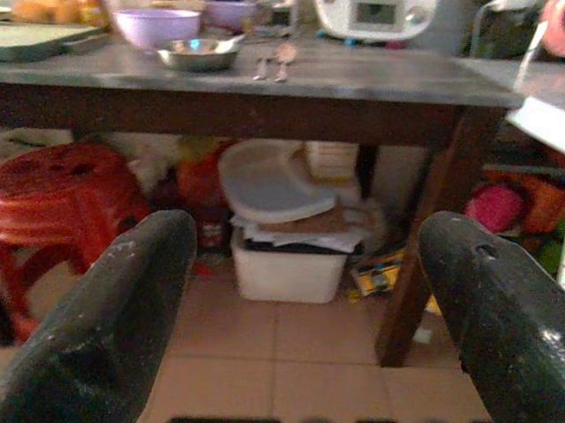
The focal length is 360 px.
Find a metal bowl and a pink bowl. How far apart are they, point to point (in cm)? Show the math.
Metal bowl: at (192, 55), depth ≈ 50.0 cm
Pink bowl: at (147, 33), depth ≈ 56.6 cm
Gap across the image ≈ 10.8 cm
Depth gap = 56.6 - 50.0 = 6.6 cm
Straight-line distance = √(gap across the image² + depth gap²) = √(10.8² + 6.6²) = 12.7 cm
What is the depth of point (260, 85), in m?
0.484
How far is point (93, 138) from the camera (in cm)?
95.9
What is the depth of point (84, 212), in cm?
67.1
